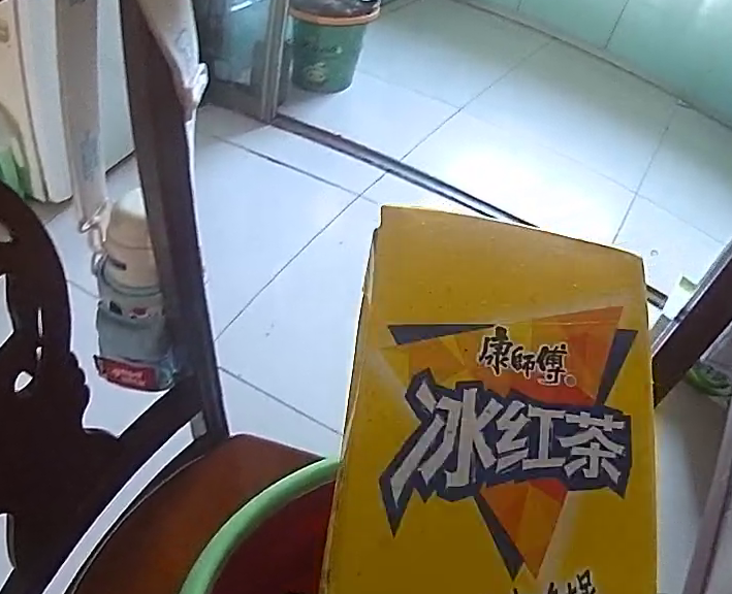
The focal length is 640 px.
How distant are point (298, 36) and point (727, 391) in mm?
1485

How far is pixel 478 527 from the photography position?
92 mm

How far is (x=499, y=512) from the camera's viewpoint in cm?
9.3

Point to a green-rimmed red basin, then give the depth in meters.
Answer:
(230, 553), 0.278 meters

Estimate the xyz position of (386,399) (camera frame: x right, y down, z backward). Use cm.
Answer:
(0.3, 1.6, -10.1)

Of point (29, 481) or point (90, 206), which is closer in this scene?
point (29, 481)

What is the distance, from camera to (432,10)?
2.499 meters

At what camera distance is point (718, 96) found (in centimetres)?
228.3

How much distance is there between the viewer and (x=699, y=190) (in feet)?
6.179

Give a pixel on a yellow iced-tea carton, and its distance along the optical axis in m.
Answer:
(488, 563), 0.090 m

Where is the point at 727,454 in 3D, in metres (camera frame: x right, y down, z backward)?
(0.209, 0.085, -0.317)

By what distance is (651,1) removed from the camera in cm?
220.9

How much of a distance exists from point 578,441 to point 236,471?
0.504m

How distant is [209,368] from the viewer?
545mm

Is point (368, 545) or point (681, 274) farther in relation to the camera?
point (681, 274)

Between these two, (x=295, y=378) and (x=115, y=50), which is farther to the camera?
(x=115, y=50)

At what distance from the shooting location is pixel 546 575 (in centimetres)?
8.9

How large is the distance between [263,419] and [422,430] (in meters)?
1.027

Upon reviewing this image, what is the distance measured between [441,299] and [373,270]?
0.013 meters
